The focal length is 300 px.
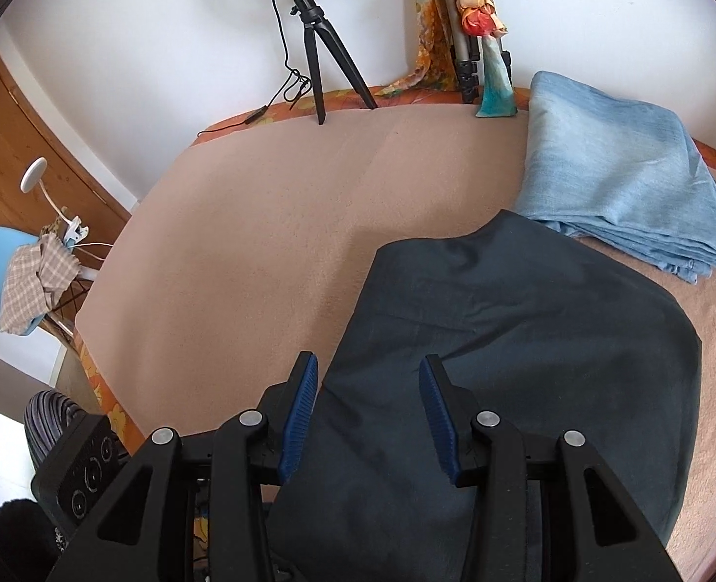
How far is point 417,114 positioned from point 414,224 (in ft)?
0.64

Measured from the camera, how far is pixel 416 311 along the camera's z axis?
0.19 meters

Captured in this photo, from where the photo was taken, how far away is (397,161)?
321mm

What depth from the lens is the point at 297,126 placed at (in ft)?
1.45

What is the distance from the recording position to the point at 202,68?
48.5cm

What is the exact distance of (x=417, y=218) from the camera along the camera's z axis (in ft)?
0.90

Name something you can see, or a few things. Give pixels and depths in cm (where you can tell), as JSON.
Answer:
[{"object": "pants", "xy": [511, 358], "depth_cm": 15.1}, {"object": "blue chair", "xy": [1, 255]}, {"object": "ring-light tripod", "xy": [336, 45]}]

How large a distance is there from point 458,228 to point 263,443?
0.24 metres

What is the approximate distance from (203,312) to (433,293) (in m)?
0.25

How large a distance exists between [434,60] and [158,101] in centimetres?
76.0

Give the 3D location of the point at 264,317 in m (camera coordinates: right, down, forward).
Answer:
(-0.088, 0.025, 0.277)

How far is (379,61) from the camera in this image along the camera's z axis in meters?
0.40

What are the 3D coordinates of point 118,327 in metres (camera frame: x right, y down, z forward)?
(-0.384, 0.059, 0.374)

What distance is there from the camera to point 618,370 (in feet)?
0.38

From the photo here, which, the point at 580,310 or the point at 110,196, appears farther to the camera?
the point at 110,196

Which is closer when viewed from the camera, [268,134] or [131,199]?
[268,134]

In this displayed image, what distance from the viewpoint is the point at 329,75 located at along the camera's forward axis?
44.4 centimetres

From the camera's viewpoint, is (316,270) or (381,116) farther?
(381,116)
